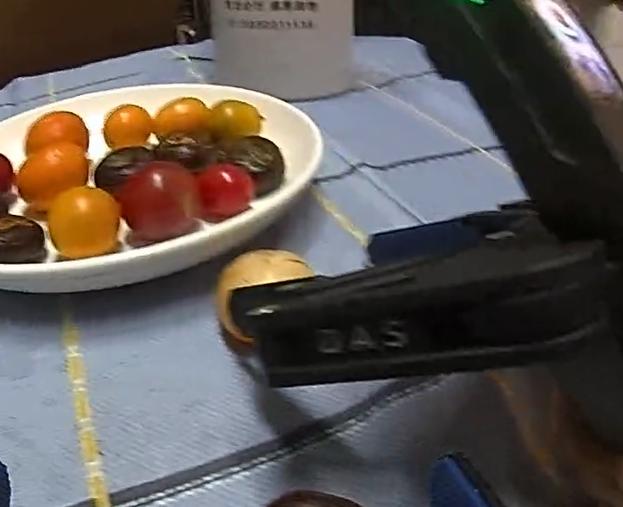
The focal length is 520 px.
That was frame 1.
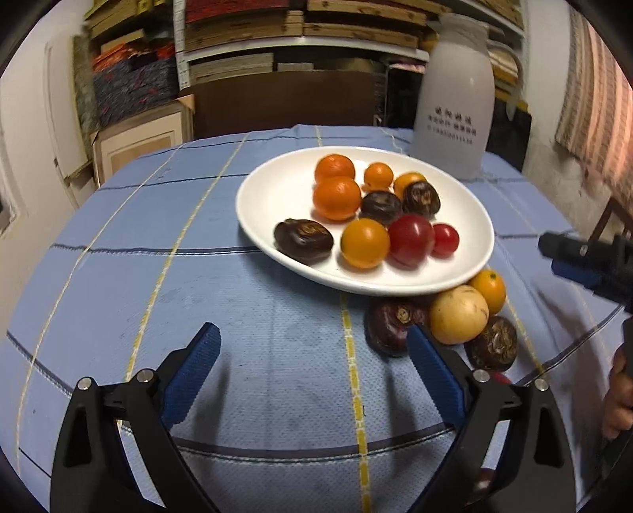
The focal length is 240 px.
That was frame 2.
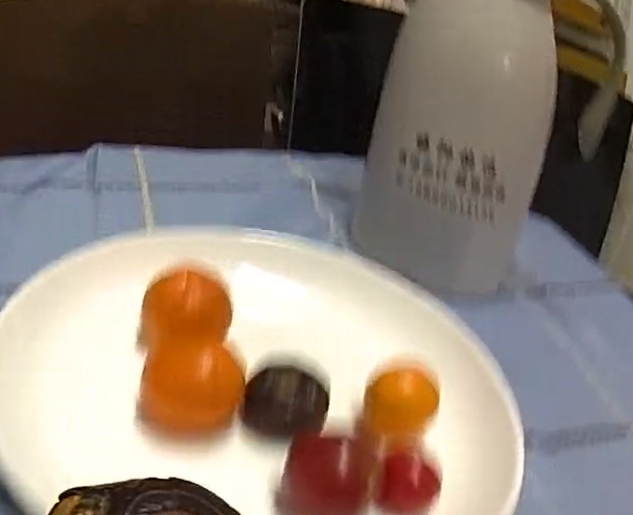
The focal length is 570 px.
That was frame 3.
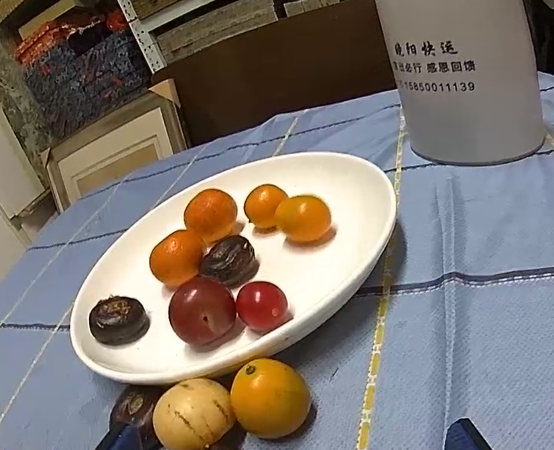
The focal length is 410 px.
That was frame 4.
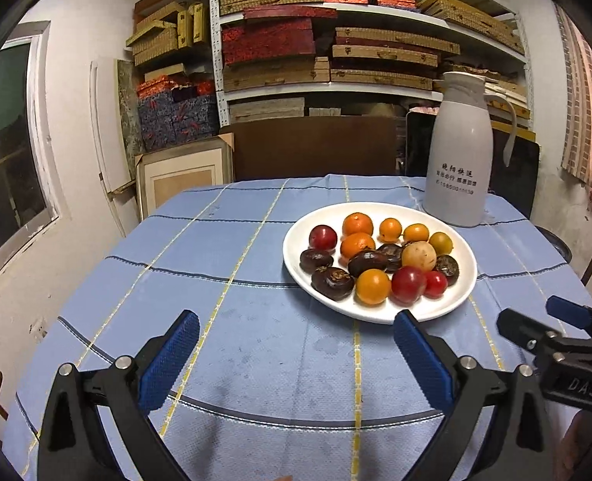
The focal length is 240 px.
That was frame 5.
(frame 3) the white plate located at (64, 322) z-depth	272 mm
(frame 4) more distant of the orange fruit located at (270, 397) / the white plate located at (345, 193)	The white plate
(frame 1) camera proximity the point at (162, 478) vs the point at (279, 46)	The point at (162, 478)
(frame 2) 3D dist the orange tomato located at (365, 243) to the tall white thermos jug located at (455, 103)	307 mm
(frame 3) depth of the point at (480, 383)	298 mm
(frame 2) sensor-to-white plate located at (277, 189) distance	264 mm
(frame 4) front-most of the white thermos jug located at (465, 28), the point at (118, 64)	The white thermos jug located at (465, 28)
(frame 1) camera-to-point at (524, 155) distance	105 mm
